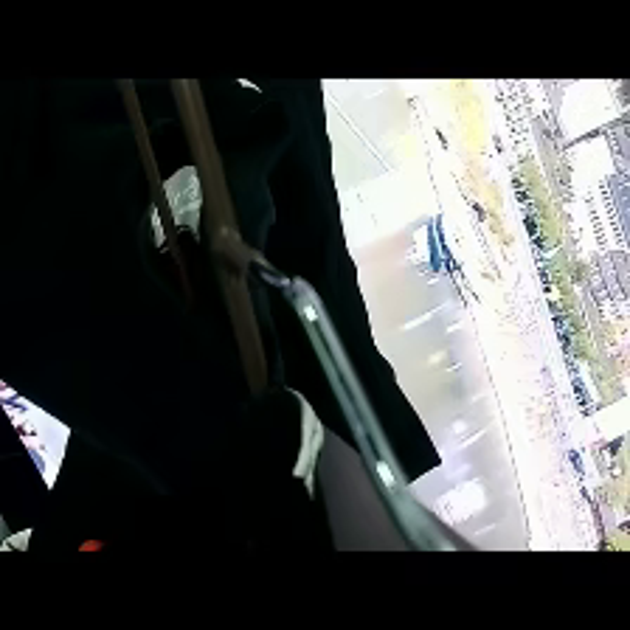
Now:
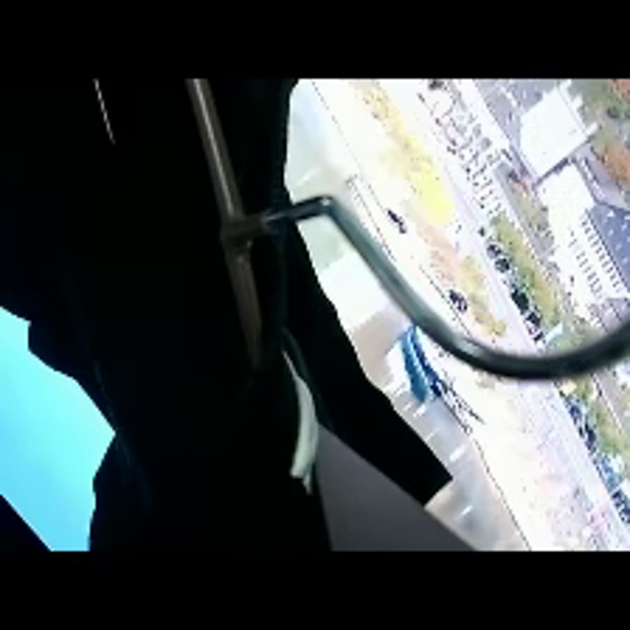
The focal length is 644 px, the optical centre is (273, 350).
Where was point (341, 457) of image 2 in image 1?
on the gripper
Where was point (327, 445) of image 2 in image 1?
on the gripper
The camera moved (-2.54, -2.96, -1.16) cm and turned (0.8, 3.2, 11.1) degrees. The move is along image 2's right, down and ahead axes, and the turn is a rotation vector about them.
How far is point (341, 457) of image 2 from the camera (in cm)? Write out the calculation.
Same point in image 1: it moves with the camera, so can't triangulate
Depth by eye ≈ 13.9 cm
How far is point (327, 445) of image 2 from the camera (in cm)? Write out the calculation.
Same point in image 1: it moves with the camera, so can't triangulate
Depth by eye ≈ 14.2 cm
